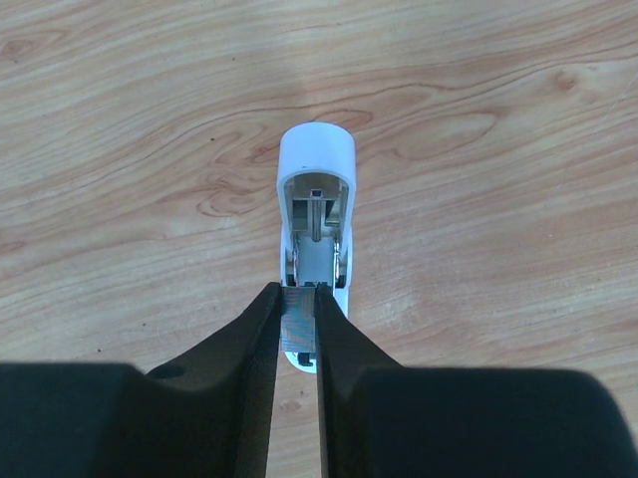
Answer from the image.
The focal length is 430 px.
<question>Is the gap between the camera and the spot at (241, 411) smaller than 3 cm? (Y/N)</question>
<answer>N</answer>
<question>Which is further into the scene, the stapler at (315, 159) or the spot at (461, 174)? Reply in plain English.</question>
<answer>Depth comparison of the stapler at (315, 159) and the spot at (461, 174): the farther is the spot at (461, 174).</answer>
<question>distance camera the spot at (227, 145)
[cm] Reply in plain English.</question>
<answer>The range from the camera to the spot at (227, 145) is 18.0 cm.</answer>
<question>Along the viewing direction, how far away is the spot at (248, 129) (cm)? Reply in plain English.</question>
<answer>The camera's distance to the spot at (248, 129) comes out to 17.9 cm.</answer>
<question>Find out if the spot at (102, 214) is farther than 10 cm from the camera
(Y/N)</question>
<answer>Y</answer>
